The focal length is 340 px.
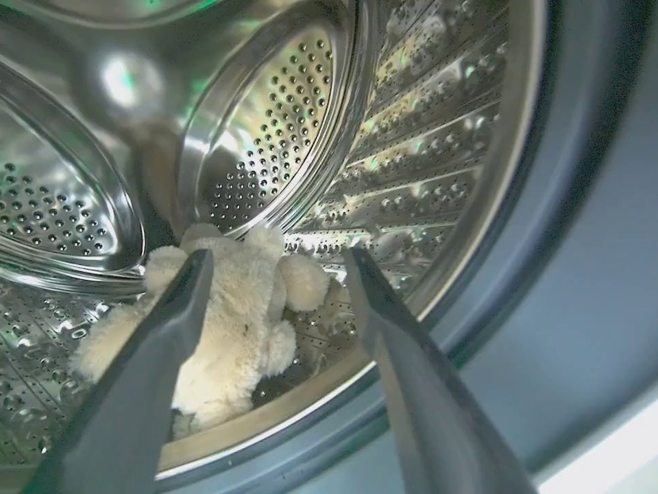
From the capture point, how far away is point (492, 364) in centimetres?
18.4

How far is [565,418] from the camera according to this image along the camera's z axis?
15.8cm

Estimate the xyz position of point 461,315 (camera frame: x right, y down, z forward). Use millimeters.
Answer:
(75, 39, 203)

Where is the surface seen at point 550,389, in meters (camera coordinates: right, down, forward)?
(0.099, 0.064, 0.164)

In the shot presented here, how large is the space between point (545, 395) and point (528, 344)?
0.02 metres

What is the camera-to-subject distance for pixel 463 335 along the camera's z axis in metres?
0.20

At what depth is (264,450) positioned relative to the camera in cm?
21.0

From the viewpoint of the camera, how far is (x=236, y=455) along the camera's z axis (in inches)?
8.13

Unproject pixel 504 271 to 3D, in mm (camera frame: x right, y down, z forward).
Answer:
(90, 12, 186)

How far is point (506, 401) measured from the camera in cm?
17.6

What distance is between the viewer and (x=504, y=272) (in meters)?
0.19

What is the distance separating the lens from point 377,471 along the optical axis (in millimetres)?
193

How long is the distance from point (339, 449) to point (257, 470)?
5.2 centimetres

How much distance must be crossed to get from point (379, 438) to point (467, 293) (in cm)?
9.9

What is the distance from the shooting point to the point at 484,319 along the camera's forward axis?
0.638 ft

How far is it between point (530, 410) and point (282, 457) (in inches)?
5.50
